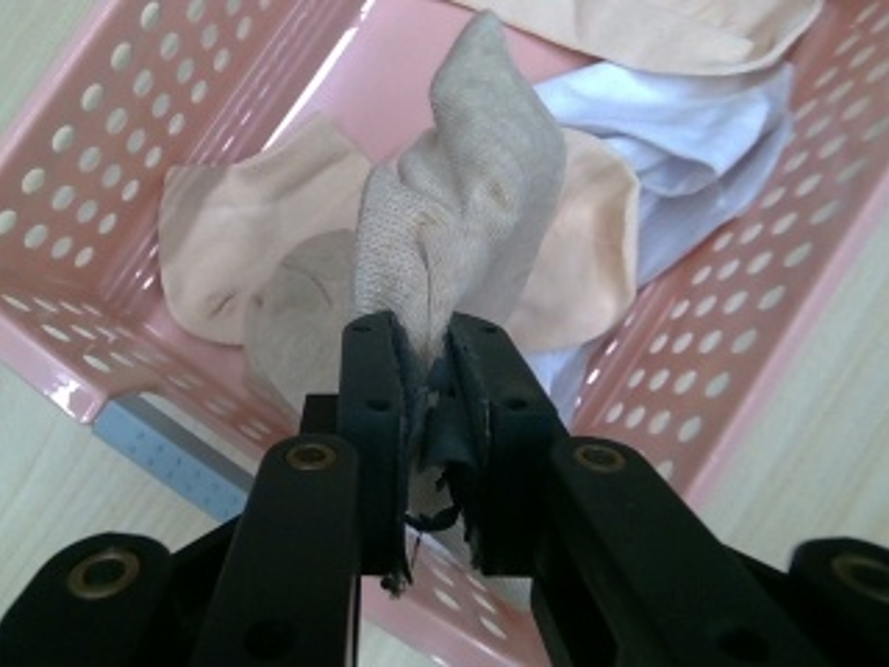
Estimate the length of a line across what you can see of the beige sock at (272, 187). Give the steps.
Actual size: about 9.3 cm
Edge pixels: (167, 296), (333, 125)
Size in the image = sqrt((333 - 167)^2 + (296 - 125)^2) = 238 px
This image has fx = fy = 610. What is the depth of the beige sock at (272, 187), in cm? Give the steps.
Depth = focal length * actual size / size in the image = 610 * 9.3 / 238 = 23.8 cm
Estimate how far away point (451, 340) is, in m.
0.114
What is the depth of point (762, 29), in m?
0.229
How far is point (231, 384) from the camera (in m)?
0.239
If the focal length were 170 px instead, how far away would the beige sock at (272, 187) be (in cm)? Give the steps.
Depth = focal length * actual size / size in the image = 170 * 9.3 / 238 = 6.6 cm
